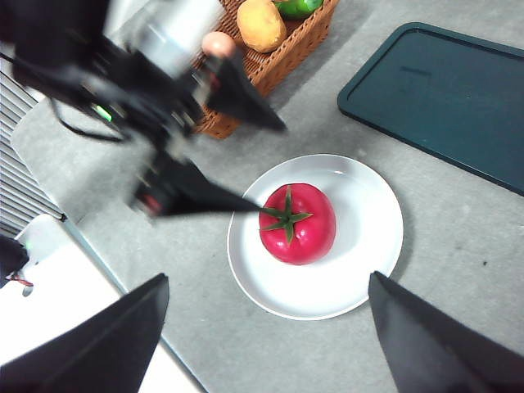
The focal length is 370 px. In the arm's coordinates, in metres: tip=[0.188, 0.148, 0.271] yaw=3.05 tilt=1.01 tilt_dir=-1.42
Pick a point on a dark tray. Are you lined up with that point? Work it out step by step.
Dark tray: pixel (439, 89)
Going straight down, the gripper lands at: (370, 383)
Gap right in the picture ≈ 0.125 m
Gap up in the picture ≈ 0.299 m
Picture right, in the arm's axes = (cos(yaw), sin(yaw)) = (cos(3.05), sin(3.05)) = (-0.996, 0.091)
Picture up, in the arm's axes = (-sin(yaw), cos(yaw)) = (-0.091, -0.996)
Move = gap right × picture right + gap up × picture up = 0.125 × (-0.996, 0.091) + 0.299 × (-0.091, -0.996) = (-0.152, -0.286) m
New position = tip + move = (0.188, 0.148) + (-0.152, -0.286) = (0.036, -0.138) m
Length of the move = √((-0.152)² + (-0.286)²) = 0.324 m
Lined up (within 0.02 m)? 0.324 ≥ 0.02, so no
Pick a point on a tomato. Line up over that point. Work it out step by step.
Tomato: pixel (297, 221)
Going straight down, the gripper lands at: (370, 383)
Gap right in the picture ≈ -0.037 m
Gap up in the picture ≈ 0.127 m
Picture right, in the arm's axes = (cos(yaw), sin(yaw)) = (cos(3.05), sin(3.05)) = (-0.996, 0.091)
Picture up, in the arm's axes = (-sin(yaw), cos(yaw)) = (-0.091, -0.996)
Move = gap right × picture right + gap up × picture up = -0.037 × (-0.996, 0.091) + 0.127 × (-0.091, -0.996) = (0.025, -0.130) m
New position = tip + move = (0.188, 0.148) + (0.025, -0.130) = (0.213, 0.018) m
Length of the move = √(0.025² + (-0.130)²) = 0.132 m
Lined up already (within 0.02 m)? 0.132 ≥ 0.02, so no
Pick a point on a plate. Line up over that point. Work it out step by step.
Plate: pixel (321, 290)
Going straight down, the gripper lands at: (370, 383)
Gap right in the picture ≈ -0.034 m
Gap up in the picture ≈ 0.082 m
Picture right, in the arm's axes = (cos(yaw), sin(yaw)) = (cos(3.05), sin(3.05)) = (-0.996, 0.091)
Picture up, in the arm's axes = (-sin(yaw), cos(yaw)) = (-0.091, -0.996)
Move = gap right × picture right + gap up × picture up = -0.034 × (-0.996, 0.091) + 0.082 × (-0.091, -0.996) = (0.026, -0.085) m
New position = tip + move = (0.188, 0.148) + (0.026, -0.085) = (0.214, 0.063) m
Length of the move = √(0.026² + (-0.085)²) = 0.089 m
Lined up already (within 0.02 m)? 0.089 ≥ 0.02, so no
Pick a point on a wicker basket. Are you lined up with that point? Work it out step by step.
Wicker basket: pixel (266, 69)
Going straight down, the gripper lands at: (370, 383)
Gap right in the picture ≈ -0.064 m
Gap up in the picture ≈ 0.341 m
Picture right, in the arm's axes = (cos(yaw), sin(yaw)) = (cos(3.05), sin(3.05)) = (-0.996, 0.091)
Picture up, in the arm's axes = (-sin(yaw), cos(yaw)) = (-0.091, -0.996)
Move = gap right × picture right + gap up × picture up = -0.064 × (-0.996, 0.091) + 0.341 × (-0.091, -0.996) = (0.033, -0.345) m
New position = tip + move = (0.188, 0.148) + (0.033, -0.345) = (0.221, -0.197) m
Length of the move = √(0.033² + (-0.345)²) = 0.347 m
Lined up (within 0.02 m)? 0.347 ≥ 0.02, so no
